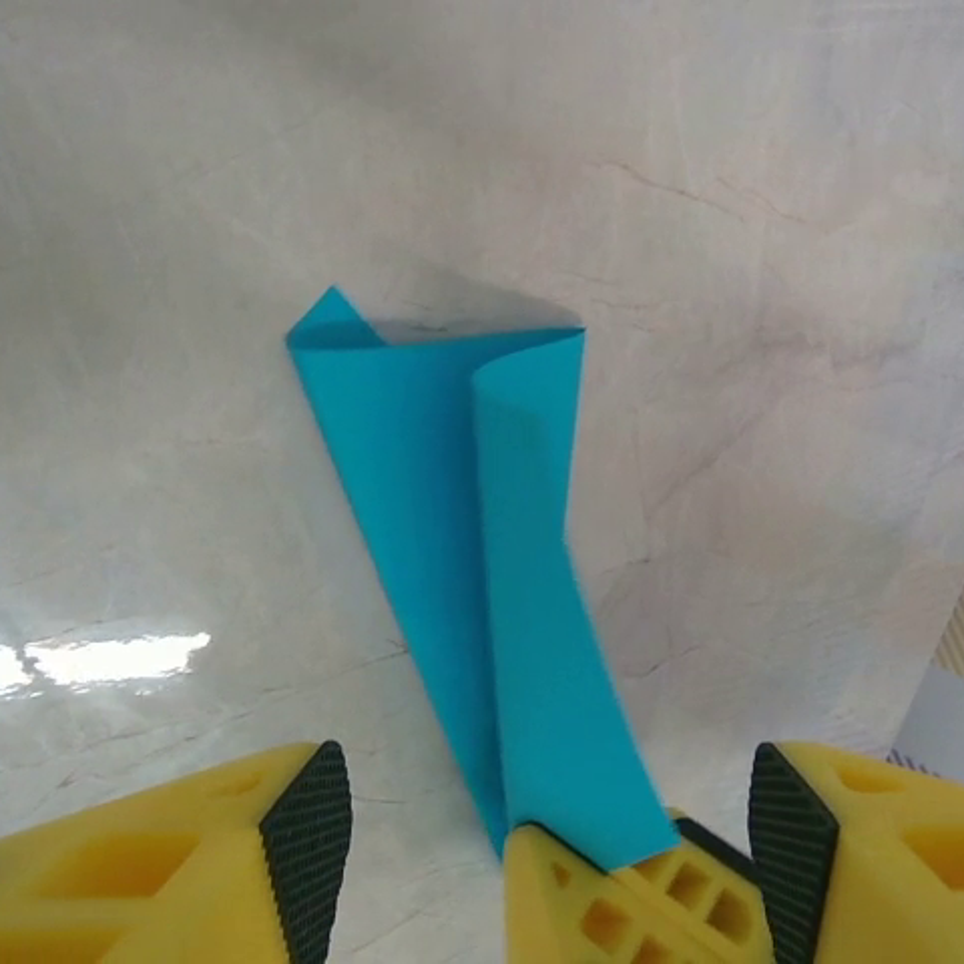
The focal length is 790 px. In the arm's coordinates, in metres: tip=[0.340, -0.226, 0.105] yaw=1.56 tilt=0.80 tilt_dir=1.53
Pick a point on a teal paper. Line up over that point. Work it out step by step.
Teal paper: pixel (446, 432)
Going straight down, the gripper lands at: (209, 527)
Gap right in the image ≈ 0.054 m
Gap up in the image ≈ 0.004 m
Image right, in the arm's axes = (cos(yaw), sin(yaw)) = (cos(1.56), sin(1.56)) = (0.011, 1.000)
Image up, in the arm's axes = (-sin(yaw), cos(yaw)) = (-1.000, 0.011)
Move = gap right × image right + gap up × image up = 0.054 × (0.011, 1.000) + 0.004 × (-1.000, 0.011) = (-0.003, 0.054) m
Goal = tip + move = (0.340, -0.226) + (-0.003, 0.054) = (0.337, -0.172) m
Length of the move = √((-0.003)² + 0.054²) = 0.054 m
Lined up before moving (within 0.02 m)? 0.054 ≥ 0.02, so no
